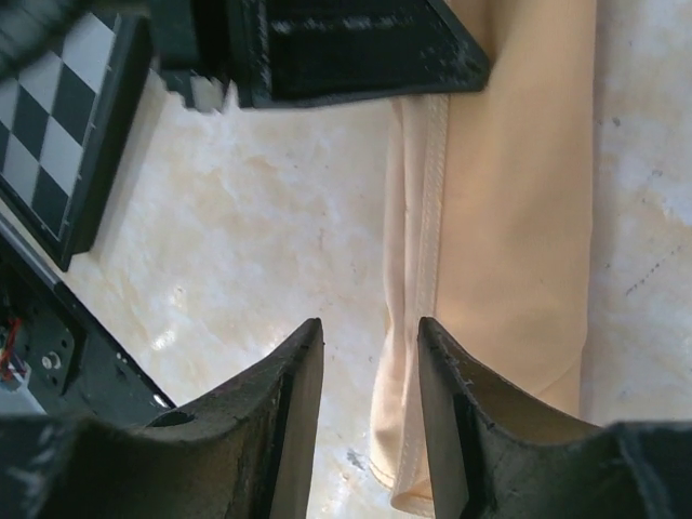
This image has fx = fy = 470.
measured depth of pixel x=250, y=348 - 11 in
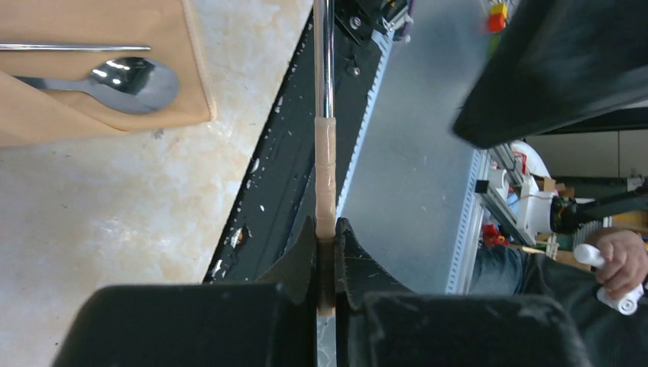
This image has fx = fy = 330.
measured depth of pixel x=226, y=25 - 11 in
